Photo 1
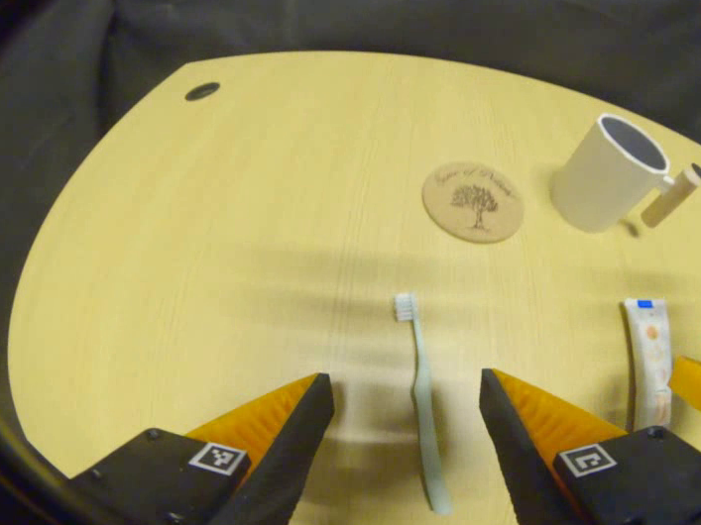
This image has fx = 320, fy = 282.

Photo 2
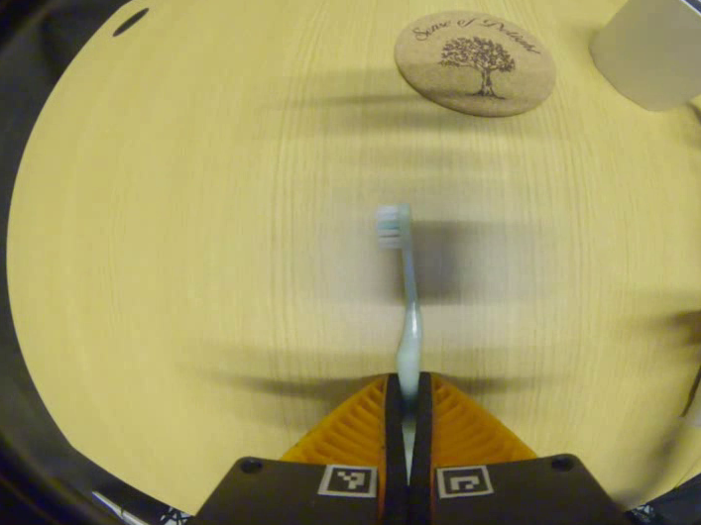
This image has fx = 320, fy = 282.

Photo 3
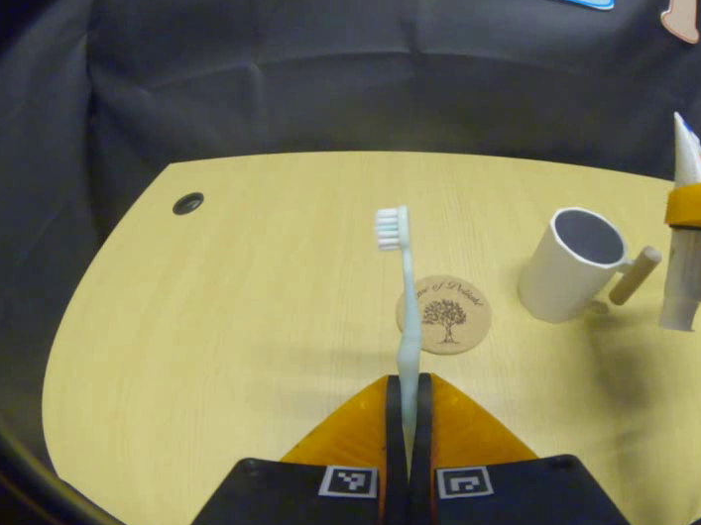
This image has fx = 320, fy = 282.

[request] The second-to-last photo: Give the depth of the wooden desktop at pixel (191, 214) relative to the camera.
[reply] The wooden desktop at pixel (191, 214) sits 18.0 cm from the camera.
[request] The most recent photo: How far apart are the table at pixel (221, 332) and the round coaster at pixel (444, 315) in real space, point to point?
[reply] The round coaster at pixel (444, 315) lies at a distance from the table at pixel (221, 332) of about 24.0 cm.
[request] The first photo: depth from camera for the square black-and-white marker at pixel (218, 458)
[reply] The picture puts the square black-and-white marker at pixel (218, 458) at a depth of 7.1 cm.
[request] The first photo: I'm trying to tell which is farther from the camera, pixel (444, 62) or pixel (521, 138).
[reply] Between pixel (444, 62) and pixel (521, 138), the one lying at greater depth is pixel (444, 62).
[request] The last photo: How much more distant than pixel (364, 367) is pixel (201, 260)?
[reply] From the camera, pixel (201, 260) is more distant than pixel (364, 367) by 12.0 cm.
